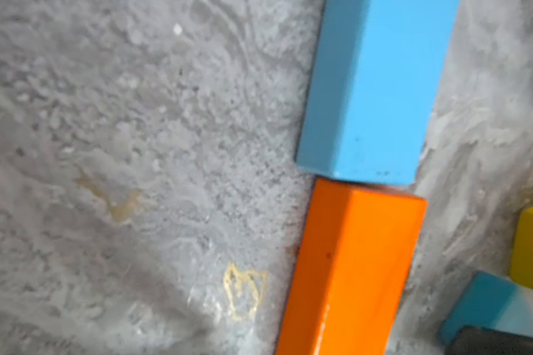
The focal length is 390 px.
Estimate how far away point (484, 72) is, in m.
0.12
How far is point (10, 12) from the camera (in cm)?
6.5
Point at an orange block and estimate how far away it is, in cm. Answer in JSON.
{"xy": [364, 221], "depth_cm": 9.4}
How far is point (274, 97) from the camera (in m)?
0.09
